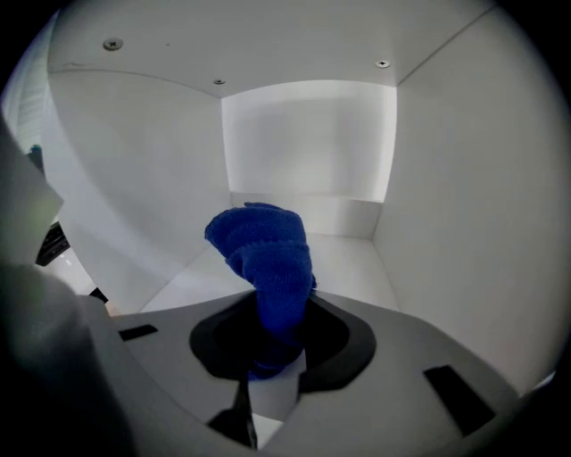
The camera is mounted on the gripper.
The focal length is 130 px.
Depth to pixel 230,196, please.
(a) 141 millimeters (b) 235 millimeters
(b)
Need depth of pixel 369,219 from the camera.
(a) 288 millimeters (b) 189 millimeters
(b)
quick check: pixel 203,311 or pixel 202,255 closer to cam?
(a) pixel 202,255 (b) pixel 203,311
(b)
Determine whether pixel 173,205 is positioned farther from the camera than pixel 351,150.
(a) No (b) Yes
(a)
